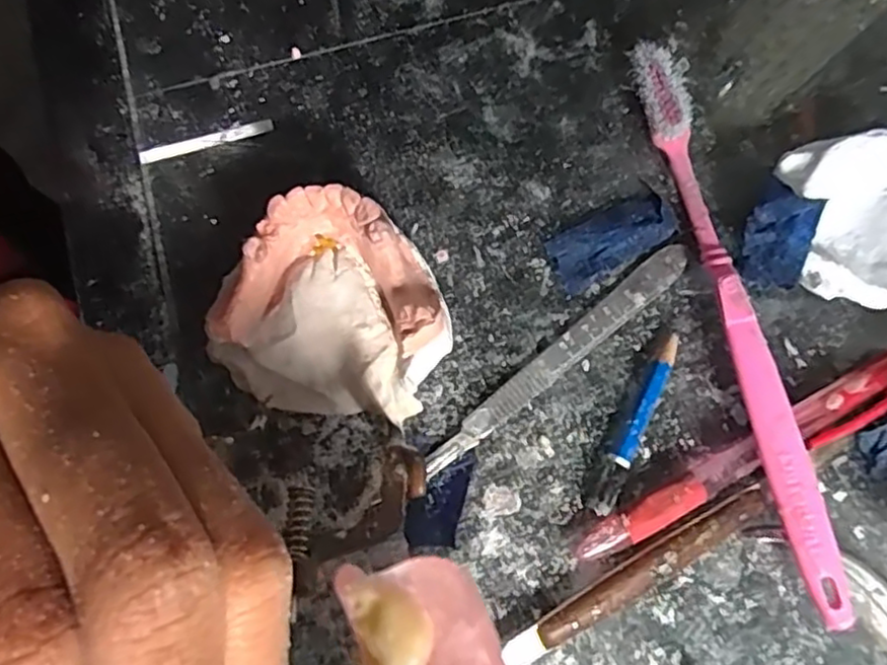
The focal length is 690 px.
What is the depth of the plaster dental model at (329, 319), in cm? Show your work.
Opposite edges: (242, 246), (451, 351)
True size parallel to the image plane ≈ 7.8 cm
Size in pixels = √((451 − 242)² + (351 − 246)²) = 234 px
Distance = focal length × true size / size in pixels = 690 × 7.8 / 234 = 23.0 cm
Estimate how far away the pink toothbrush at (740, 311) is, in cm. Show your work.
Opposite edges: (645, 43), (842, 630)
True size parallel to the image plane ≈ 21.1 cm
Size in pixels = √((842 − 645)² + (630 − 43)²) = 619 px
Distance = focal length × true size / size in pixels = 690 × 21.1 / 619 = 23.5 cm
